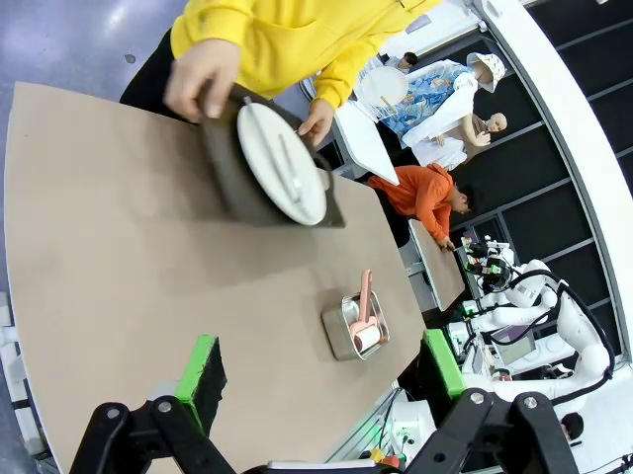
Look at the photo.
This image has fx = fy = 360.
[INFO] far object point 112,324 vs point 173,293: point 173,293
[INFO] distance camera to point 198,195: 0.522 metres
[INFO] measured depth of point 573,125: 3.485 metres
